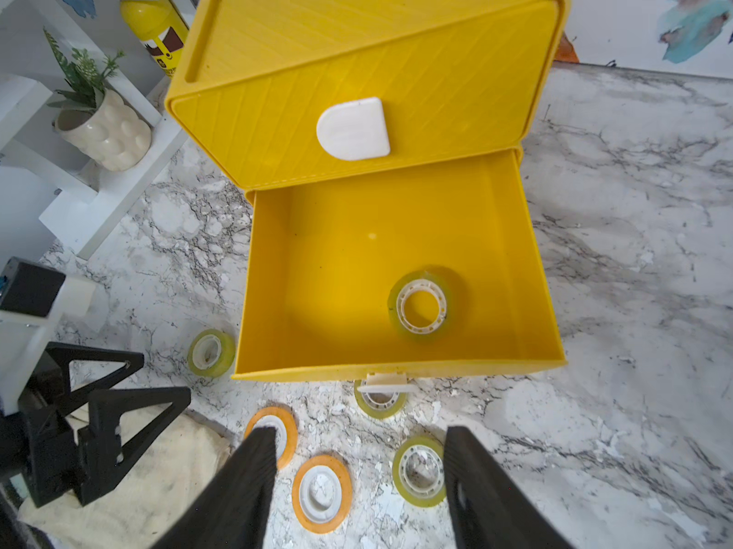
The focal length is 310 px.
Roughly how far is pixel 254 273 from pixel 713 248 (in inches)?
15.26

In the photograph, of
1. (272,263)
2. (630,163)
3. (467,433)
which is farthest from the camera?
(630,163)

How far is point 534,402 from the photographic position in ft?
0.875

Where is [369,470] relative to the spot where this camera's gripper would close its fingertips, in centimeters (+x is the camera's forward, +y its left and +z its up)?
(17.6, -0.7, -11.1)

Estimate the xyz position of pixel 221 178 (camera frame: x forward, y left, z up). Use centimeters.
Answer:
(44.6, 21.7, 13.3)

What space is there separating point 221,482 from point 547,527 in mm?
69

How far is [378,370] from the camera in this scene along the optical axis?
0.172 m

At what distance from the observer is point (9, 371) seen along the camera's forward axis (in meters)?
0.185

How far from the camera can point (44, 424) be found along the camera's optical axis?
17.8 centimetres

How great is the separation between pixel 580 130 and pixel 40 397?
1.737 feet

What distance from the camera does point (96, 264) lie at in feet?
1.433

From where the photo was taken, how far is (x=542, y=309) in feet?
0.555

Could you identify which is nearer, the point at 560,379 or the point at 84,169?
the point at 560,379

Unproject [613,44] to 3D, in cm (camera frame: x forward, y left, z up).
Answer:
(37.9, -29.2, 25.5)

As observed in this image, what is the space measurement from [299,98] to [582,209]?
301 millimetres

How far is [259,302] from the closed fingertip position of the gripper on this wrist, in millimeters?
144

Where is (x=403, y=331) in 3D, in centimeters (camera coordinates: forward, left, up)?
(22.0, -2.6, -3.8)

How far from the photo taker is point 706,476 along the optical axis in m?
0.230

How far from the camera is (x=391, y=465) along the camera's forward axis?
270 millimetres

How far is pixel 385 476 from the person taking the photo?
0.879 feet

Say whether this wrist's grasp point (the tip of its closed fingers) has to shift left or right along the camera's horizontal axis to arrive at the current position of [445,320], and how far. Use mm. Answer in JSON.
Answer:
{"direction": "right", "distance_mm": 58}

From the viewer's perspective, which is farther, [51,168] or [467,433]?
[51,168]

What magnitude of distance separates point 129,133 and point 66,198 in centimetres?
16.2

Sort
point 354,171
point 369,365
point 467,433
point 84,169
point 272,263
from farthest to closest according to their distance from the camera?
point 84,169 → point 272,263 → point 354,171 → point 369,365 → point 467,433

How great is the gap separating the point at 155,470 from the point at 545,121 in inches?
21.73

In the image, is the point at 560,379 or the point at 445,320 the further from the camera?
the point at 560,379

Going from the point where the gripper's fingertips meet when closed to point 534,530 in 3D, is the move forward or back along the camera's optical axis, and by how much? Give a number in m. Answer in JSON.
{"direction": "back", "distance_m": 0.035}
